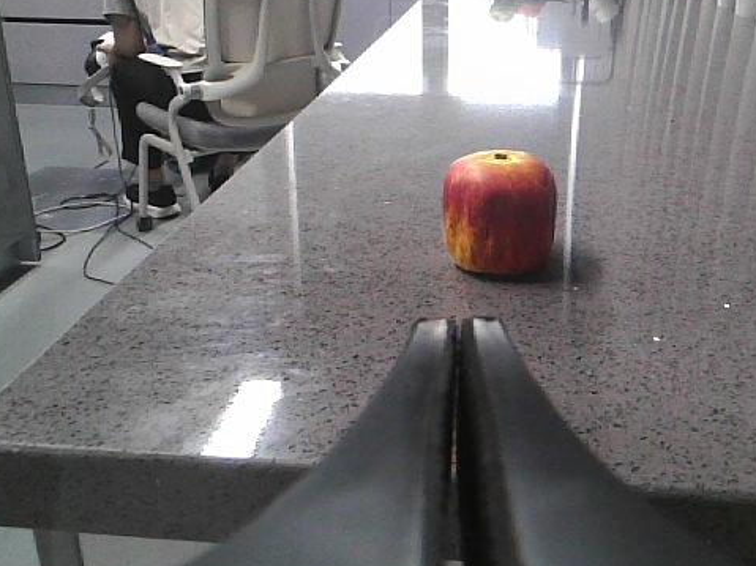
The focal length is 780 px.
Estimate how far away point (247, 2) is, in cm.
204.4
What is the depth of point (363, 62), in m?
1.07
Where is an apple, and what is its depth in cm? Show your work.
Pixel: (501, 213)
Edge pixels: (500, 150), (500, 276)
Size in pixels = 276 − 150 = 126 px
Physical size ≈ 7.2 cm
Depth = focal length × physical size / size in pixels = 780 × 7.2 / 126 = 44.6 cm
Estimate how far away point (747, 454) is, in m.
0.30
